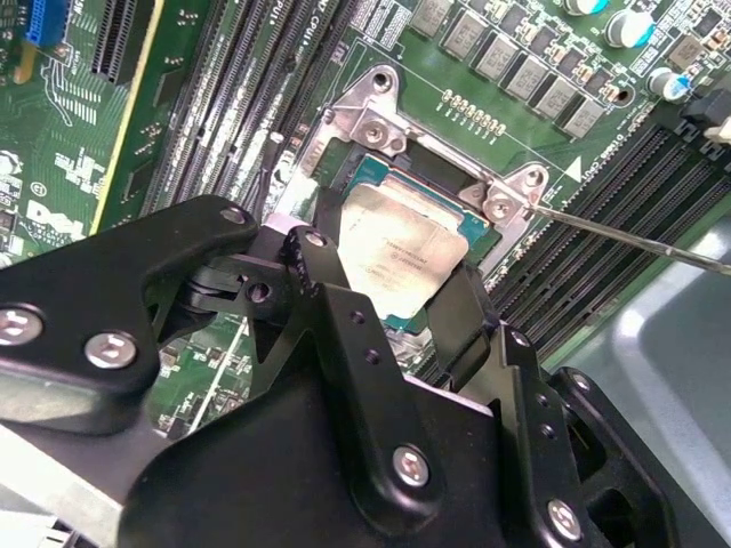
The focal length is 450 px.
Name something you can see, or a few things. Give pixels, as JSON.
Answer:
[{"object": "thin retaining lever", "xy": [641, 240]}]

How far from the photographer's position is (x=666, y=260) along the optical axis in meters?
0.159

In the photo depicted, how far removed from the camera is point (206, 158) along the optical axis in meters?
0.143

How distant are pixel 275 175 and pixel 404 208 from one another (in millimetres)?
43

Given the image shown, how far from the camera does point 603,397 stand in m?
0.113

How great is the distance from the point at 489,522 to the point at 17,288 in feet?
0.257

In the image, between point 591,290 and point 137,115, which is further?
point 591,290

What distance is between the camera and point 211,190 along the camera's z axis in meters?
0.149

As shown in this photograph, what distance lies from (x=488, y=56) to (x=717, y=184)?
0.280 feet

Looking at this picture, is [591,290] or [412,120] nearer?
[412,120]

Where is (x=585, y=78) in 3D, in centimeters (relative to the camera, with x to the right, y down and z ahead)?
(6.3, -5.5, 12.7)

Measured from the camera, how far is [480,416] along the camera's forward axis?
92 millimetres

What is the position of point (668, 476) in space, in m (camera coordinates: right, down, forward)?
(0.064, 0.044, 0.094)

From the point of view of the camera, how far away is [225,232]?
0.101 meters

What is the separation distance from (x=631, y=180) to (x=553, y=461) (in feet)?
0.332

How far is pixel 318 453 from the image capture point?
6.8cm

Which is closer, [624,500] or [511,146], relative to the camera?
[624,500]

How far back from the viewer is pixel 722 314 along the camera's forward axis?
0.463ft
